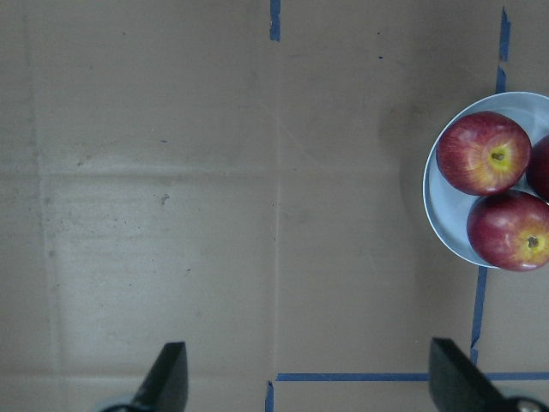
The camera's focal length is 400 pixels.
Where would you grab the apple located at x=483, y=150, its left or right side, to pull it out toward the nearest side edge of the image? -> right
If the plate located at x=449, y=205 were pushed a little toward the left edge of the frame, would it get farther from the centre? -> no
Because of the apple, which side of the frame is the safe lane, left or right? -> left
